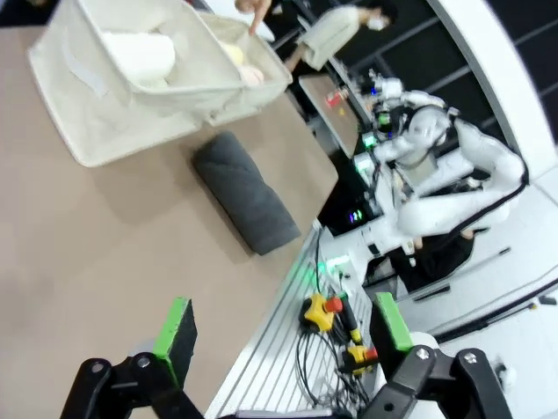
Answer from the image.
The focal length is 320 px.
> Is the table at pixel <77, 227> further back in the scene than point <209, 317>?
No.
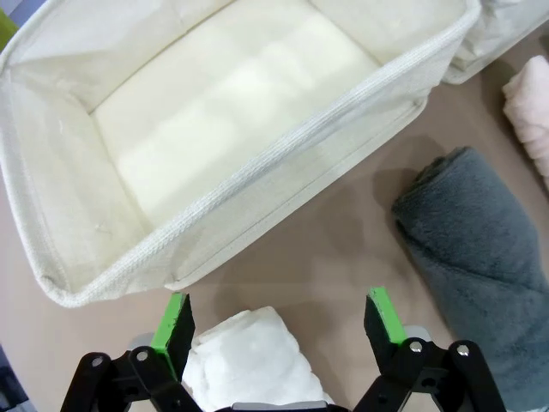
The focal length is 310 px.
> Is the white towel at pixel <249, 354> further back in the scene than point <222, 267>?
No.
